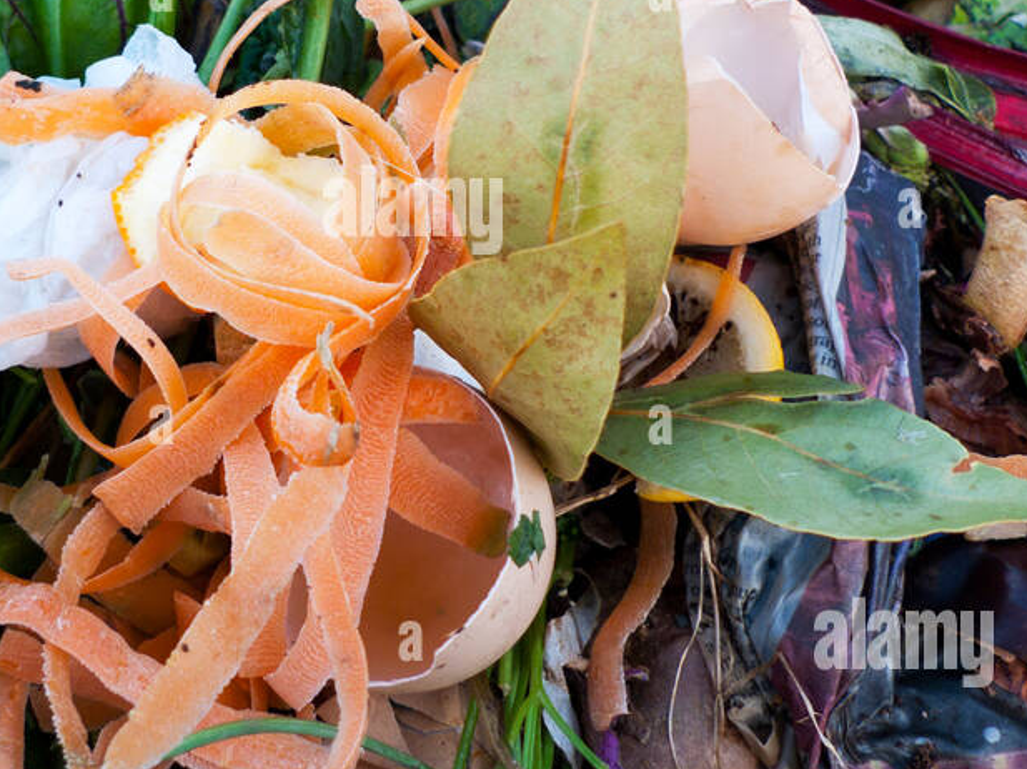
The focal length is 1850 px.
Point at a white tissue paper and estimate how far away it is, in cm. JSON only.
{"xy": [24, 222], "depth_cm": 28.4}
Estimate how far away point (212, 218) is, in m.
0.263
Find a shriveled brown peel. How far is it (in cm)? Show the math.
Location: (1009, 272)
Endpoints: (1002, 353), (1012, 197)
Size in the image = sqrt((1012 - 1002)**2 + (353 - 197)**2) = 156 px
Physical size ~ 2.7 cm
Depth = focal length * physical size / size in the image = 1850 * 2.7 / 156 = 32.0 cm
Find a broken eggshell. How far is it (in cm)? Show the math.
Location: (453, 581)
Endpoints: (421, 693), (496, 411)
Size in the image = sqrt((496 - 421)**2 + (693 - 411)**2) = 292 px
Physical size ~ 4.4 cm
Depth = focal length * physical size / size in the image = 1850 * 4.4 / 292 = 27.9 cm
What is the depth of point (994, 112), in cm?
34.5
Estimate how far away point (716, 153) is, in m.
0.281
